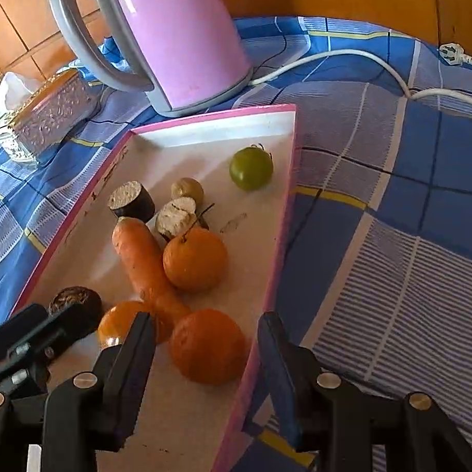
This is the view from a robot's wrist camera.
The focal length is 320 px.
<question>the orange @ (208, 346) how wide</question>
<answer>Close to 0.038 m.</answer>
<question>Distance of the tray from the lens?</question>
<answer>Depth: 0.133 m.</answer>
